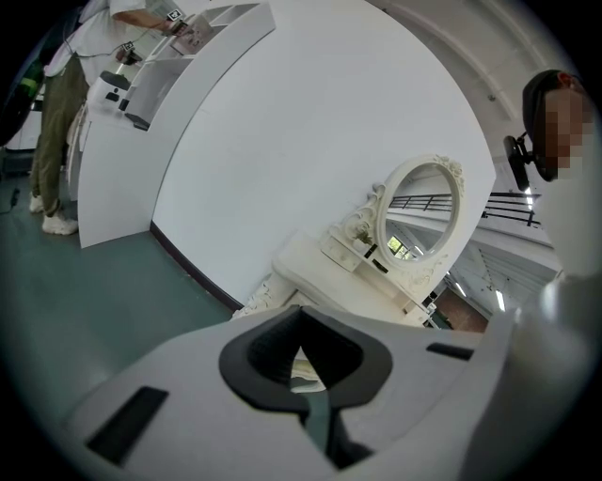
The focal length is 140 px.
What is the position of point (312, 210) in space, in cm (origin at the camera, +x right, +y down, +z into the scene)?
(6.3, -12.8, 69.0)

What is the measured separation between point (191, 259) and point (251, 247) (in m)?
0.501

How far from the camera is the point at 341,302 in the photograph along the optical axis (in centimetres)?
30.7

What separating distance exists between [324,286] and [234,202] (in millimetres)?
645

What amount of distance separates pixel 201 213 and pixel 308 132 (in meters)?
0.755

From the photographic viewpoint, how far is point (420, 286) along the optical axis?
0.676 metres

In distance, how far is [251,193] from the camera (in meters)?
0.700

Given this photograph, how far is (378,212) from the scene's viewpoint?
24.41 inches

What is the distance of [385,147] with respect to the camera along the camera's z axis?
0.574 metres

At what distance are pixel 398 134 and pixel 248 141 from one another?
2.559 ft

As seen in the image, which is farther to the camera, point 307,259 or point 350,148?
point 350,148

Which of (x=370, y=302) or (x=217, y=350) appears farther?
(x=370, y=302)

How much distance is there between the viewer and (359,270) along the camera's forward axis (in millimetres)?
607

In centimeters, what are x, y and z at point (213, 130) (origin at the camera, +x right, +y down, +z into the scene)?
(-50.3, -62.6, 63.6)

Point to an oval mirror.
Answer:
(424, 203)

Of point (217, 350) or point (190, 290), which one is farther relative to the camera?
point (190, 290)

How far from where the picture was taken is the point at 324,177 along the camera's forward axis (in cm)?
64.7

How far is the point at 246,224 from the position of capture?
29.10 inches
